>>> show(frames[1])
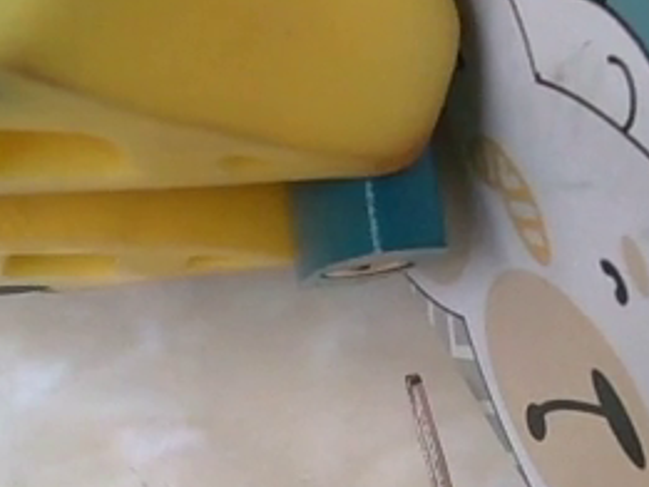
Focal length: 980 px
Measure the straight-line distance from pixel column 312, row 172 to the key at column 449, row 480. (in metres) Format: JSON {"result_m": 0.086}
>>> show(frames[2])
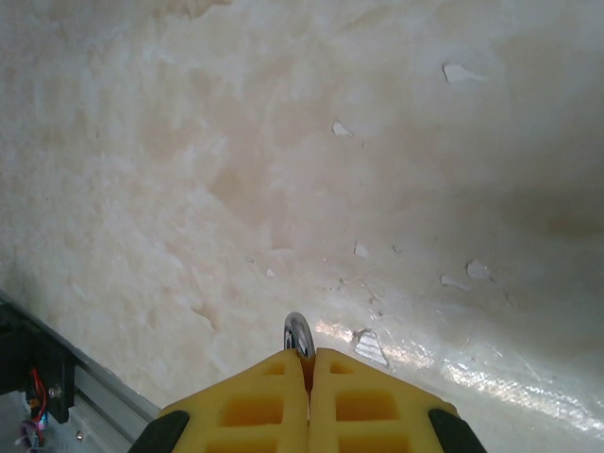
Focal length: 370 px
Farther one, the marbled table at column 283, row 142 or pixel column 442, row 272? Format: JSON {"result": "marbled table at column 283, row 142"}
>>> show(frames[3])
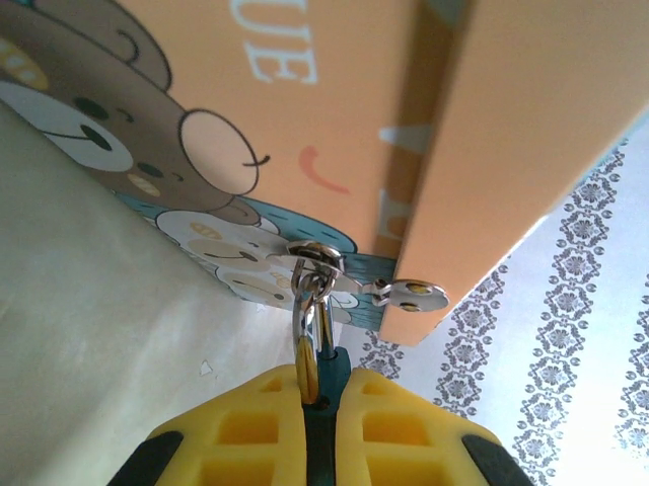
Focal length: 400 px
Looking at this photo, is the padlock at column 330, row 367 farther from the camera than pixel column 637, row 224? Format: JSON {"result": false}
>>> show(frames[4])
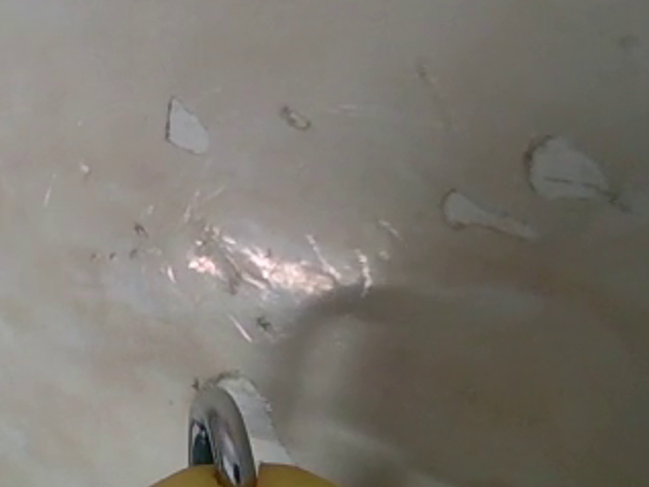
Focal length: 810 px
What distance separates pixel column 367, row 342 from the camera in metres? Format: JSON {"result_m": 0.103}
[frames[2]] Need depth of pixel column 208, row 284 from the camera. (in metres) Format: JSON {"result_m": 0.226}
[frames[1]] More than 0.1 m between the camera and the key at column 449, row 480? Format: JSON {"result": true}
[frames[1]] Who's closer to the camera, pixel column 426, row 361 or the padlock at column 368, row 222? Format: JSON {"result": "padlock at column 368, row 222"}
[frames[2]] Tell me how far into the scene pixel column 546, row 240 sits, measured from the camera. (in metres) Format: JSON {"result_m": 0.121}
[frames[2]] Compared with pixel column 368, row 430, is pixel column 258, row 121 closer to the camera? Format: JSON {"result": false}
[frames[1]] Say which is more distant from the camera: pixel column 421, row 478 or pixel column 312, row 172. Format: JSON {"result": "pixel column 421, row 478"}
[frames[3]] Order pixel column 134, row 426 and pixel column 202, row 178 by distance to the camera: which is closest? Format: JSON {"result": "pixel column 202, row 178"}
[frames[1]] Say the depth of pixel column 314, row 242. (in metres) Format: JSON {"result_m": 0.090}
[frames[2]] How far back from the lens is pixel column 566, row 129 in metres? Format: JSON {"result_m": 0.117}
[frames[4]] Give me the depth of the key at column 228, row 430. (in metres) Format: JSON {"result_m": 0.094}
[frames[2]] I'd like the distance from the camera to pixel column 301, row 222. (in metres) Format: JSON {"result_m": 0.181}
